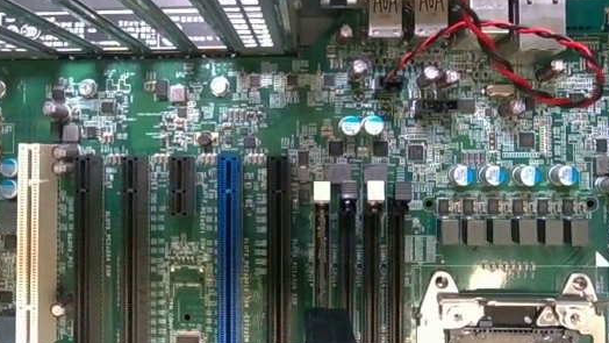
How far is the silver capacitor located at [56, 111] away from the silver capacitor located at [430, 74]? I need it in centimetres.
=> 15.5
